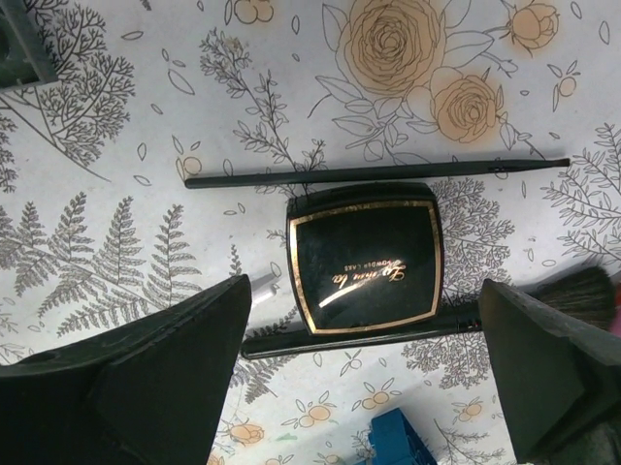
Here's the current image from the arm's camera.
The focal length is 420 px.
the black square compact at pixel (364, 236) est. width: 7 cm
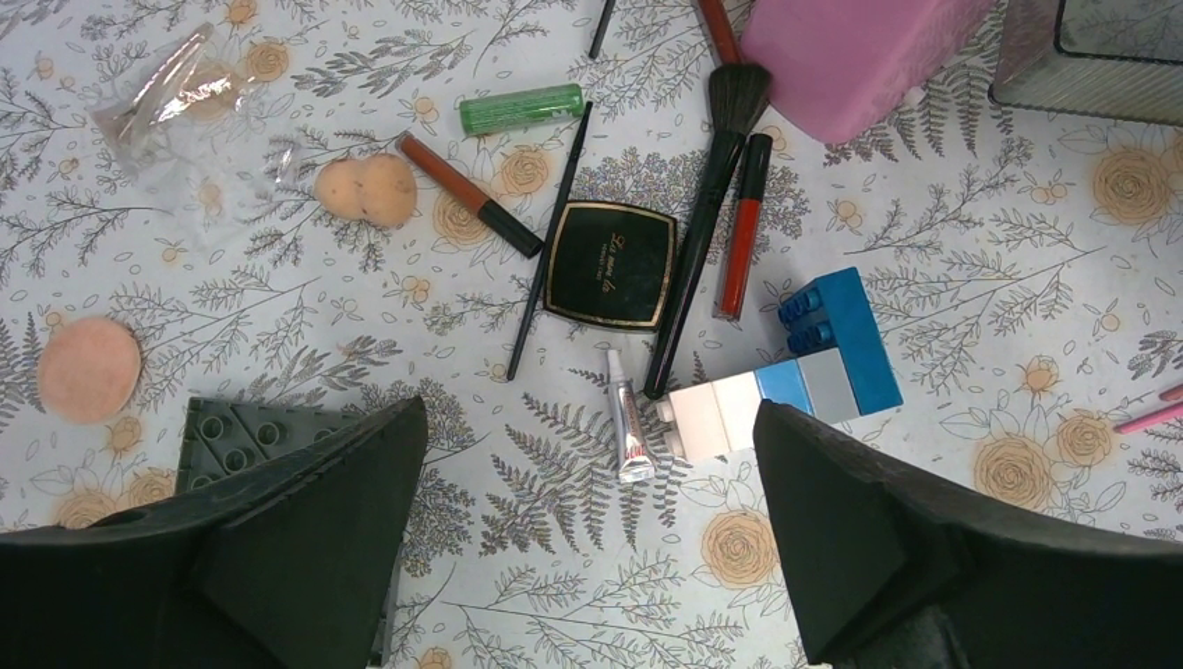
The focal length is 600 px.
the black compact at pixel (610, 271) est. width: 6 cm
